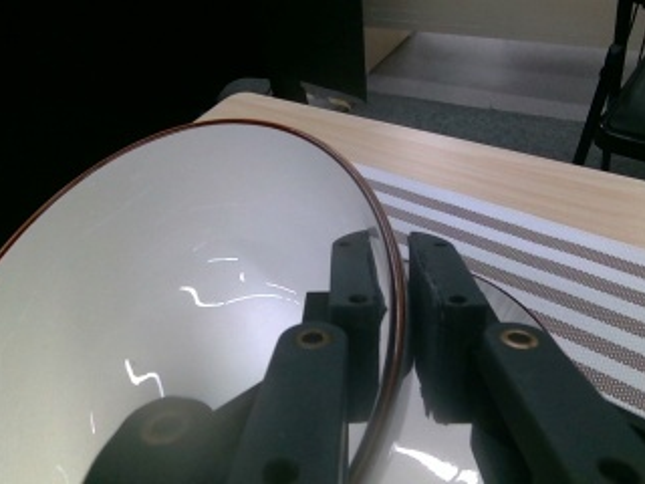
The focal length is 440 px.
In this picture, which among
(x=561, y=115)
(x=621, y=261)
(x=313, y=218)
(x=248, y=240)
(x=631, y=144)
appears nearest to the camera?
(x=313, y=218)

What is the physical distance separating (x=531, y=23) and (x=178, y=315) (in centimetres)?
150.5

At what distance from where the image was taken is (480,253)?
32.2 cm

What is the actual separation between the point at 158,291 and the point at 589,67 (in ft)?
6.230

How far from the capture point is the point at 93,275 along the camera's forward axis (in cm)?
18.5

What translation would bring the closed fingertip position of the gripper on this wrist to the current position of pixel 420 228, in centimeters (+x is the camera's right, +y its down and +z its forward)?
(6.3, -1.7, 23.9)

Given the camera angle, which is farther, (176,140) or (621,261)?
(621,261)

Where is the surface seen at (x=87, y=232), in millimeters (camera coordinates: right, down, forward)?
(-94, -4, 182)

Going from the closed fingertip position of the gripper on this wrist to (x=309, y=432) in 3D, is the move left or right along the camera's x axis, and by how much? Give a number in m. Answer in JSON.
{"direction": "left", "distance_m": 0.017}

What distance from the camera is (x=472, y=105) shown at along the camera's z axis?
1584mm

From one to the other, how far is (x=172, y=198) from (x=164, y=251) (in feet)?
0.075

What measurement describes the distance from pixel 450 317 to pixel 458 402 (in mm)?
16

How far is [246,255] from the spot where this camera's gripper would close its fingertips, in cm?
8.7

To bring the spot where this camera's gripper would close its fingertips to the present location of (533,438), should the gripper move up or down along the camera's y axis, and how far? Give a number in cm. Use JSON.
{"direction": "down", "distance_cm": 1.7}

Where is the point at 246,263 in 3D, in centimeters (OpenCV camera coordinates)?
(-3.1, 0.9, 18.6)

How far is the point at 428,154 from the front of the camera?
0.414m

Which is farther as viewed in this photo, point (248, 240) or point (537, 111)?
point (537, 111)

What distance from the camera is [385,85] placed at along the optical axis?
5.932 ft

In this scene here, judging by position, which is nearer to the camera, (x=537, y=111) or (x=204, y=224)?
(x=204, y=224)

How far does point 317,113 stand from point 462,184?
0.669 feet

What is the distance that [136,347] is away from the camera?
0.605ft

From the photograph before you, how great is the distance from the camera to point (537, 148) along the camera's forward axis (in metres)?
1.355

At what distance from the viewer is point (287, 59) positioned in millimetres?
1566

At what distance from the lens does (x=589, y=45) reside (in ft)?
4.134

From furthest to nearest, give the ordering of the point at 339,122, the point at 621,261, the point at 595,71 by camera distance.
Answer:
the point at 595,71 > the point at 339,122 > the point at 621,261

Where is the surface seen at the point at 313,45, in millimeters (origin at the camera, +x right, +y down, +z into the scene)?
(-29, -651, 1448)

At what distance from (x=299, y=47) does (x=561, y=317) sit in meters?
1.428
